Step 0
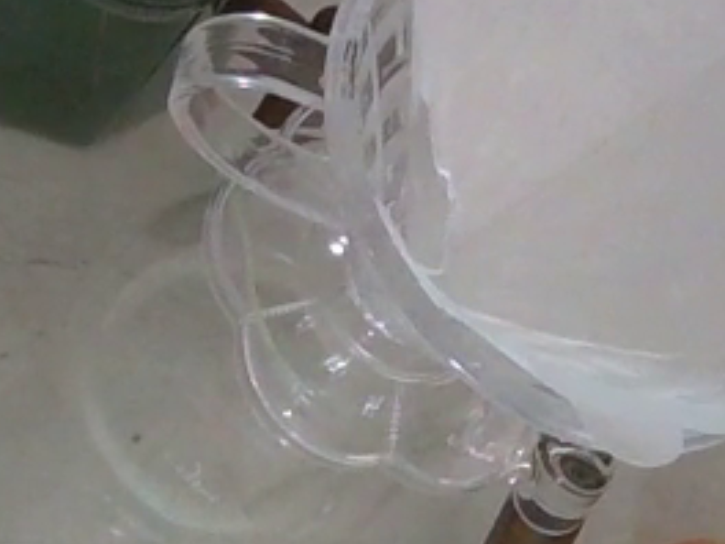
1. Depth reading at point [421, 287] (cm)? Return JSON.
{"result_cm": 15.3}
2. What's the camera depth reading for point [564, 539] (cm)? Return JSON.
{"result_cm": 28.4}
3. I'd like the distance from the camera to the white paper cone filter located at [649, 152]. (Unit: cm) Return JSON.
{"result_cm": 19.7}
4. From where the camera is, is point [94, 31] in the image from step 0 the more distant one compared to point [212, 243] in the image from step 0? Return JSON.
{"result": false}
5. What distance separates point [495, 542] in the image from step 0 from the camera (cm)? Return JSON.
{"result_cm": 30.1}
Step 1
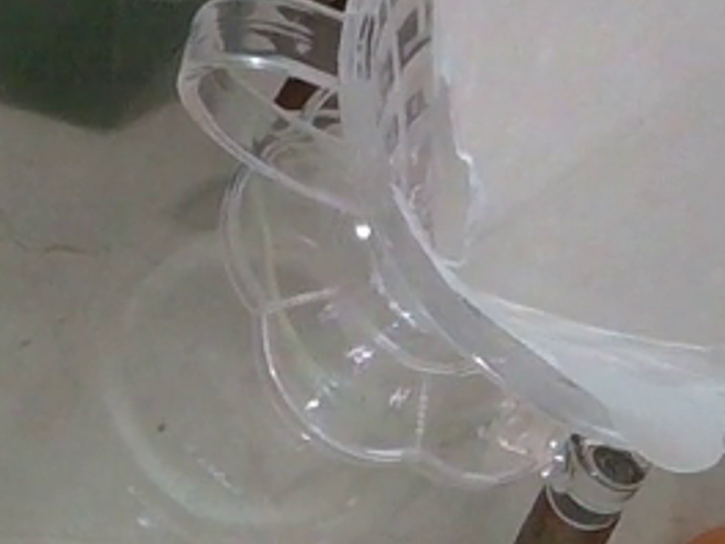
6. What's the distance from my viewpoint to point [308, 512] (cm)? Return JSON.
{"result_cm": 33.1}
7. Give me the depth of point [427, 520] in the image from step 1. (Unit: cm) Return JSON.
{"result_cm": 34.7}
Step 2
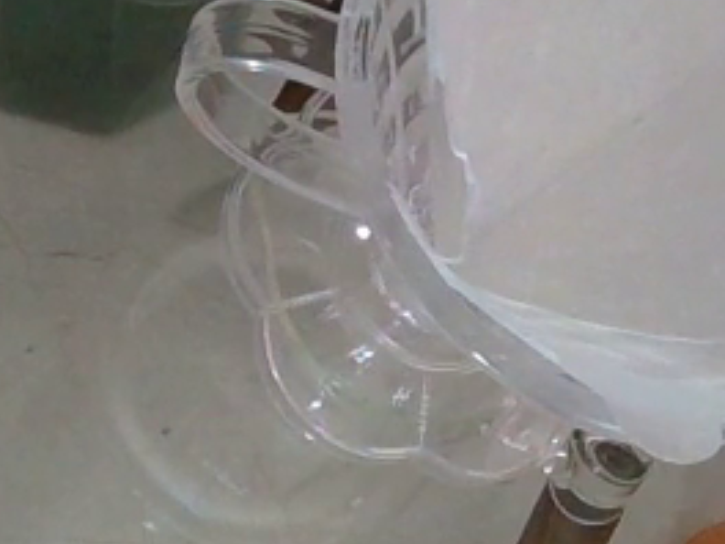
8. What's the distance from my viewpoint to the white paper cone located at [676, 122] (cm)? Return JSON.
{"result_cm": 18.6}
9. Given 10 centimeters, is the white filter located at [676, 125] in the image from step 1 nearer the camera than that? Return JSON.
{"result": false}
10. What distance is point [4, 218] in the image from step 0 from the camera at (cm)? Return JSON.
{"result_cm": 32.7}
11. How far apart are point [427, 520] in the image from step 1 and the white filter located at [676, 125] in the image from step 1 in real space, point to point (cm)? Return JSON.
{"result_cm": 19.5}
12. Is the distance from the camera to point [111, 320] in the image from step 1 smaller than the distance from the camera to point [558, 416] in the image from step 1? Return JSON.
{"result": false}
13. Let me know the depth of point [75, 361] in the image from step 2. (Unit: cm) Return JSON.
{"result_cm": 31.7}
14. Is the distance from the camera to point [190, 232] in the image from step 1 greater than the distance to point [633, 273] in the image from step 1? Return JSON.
{"result": true}
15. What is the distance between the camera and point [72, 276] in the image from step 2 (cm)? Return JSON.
{"result_cm": 32.4}
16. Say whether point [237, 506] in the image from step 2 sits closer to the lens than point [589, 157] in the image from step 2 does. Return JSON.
{"result": false}
